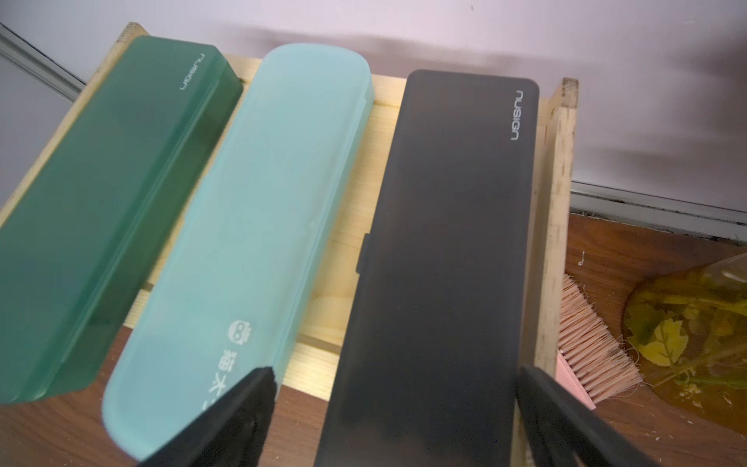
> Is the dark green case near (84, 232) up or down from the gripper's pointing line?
up
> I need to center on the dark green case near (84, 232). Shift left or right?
left
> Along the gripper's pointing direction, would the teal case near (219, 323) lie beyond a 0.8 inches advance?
yes
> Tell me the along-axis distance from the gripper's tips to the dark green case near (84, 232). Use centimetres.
6.4 centimetres
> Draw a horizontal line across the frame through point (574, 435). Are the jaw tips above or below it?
above
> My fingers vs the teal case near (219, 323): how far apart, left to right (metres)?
0.080 metres left
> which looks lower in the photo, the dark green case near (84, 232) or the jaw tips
the jaw tips
